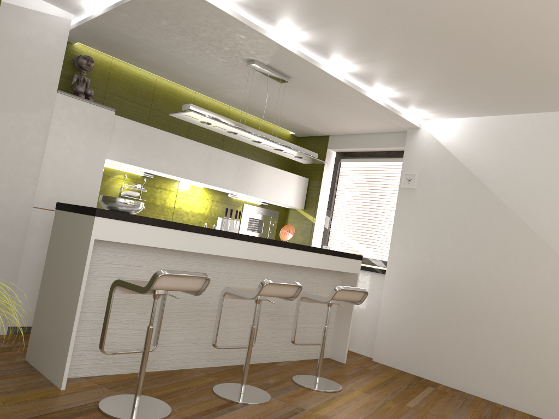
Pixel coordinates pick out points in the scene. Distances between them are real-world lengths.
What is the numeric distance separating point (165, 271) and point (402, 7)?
2.24 metres

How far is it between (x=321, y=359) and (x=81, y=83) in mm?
3341

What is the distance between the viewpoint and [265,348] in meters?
4.48

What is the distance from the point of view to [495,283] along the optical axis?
4.63 m

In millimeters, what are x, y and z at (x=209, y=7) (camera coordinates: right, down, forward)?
(-493, -1428, 3428)

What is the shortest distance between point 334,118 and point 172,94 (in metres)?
1.88

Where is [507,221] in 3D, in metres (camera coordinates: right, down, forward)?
(2.20, 0.11, 4.65)

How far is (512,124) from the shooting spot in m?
4.78

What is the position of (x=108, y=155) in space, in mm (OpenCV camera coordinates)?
(-1627, -518, 4616)

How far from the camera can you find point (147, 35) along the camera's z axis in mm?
4133

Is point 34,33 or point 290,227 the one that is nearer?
point 34,33

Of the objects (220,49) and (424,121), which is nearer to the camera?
(220,49)

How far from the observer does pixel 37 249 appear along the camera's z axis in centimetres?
409

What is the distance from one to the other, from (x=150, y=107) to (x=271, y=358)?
2.92 meters

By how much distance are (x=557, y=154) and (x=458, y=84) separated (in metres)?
1.16

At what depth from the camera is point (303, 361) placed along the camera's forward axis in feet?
15.7

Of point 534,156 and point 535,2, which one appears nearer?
point 535,2

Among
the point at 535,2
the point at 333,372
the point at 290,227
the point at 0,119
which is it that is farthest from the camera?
the point at 290,227

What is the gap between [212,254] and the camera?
371cm

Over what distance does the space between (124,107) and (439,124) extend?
3.39m

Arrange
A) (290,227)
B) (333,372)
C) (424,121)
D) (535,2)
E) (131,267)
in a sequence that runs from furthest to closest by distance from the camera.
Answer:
(424,121) > (290,227) > (333,372) > (131,267) > (535,2)

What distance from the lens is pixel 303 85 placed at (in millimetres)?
4734

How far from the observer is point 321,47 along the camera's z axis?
13.1 feet
